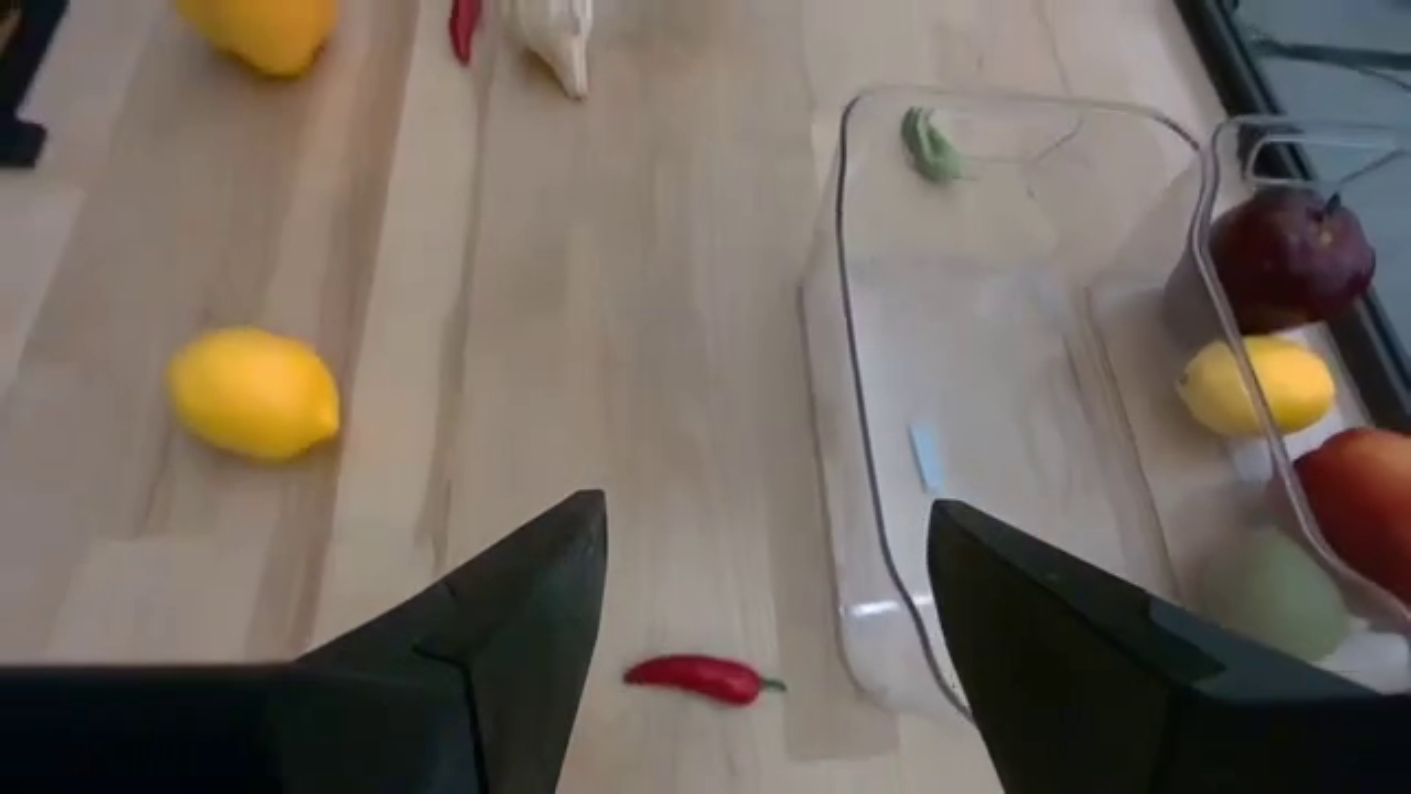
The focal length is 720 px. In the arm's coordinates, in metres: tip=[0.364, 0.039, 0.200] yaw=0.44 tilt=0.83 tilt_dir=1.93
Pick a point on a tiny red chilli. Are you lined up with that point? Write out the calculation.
Tiny red chilli: pixel (722, 680)
Going straight down, the gripper lands at: (695, 672)
Error right in the picture ≈ 0.010 m
Error up in the picture ≈ -0.002 m
Picture right, in the arm's axes = (cos(yaw), sin(yaw)) = (cos(0.44), sin(0.44)) = (0.905, 0.426)
Picture up, in the arm's axes = (-sin(yaw), cos(yaw)) = (-0.426, 0.905)
Move = error right * picture right + error up * picture up = 0.010 * (0.905, 0.426) + (-0.002) * (-0.426, 0.905) = (0.010, 0.002) m
New position = tip + move = (0.364, 0.039) + (0.010, 0.002) = (0.374, 0.041) m
Distance to move = sqrt(0.010^2 + 0.002^2) = 0.010 m
Lined up (within 0.02 m)? 0.010 < 0.02, so yes
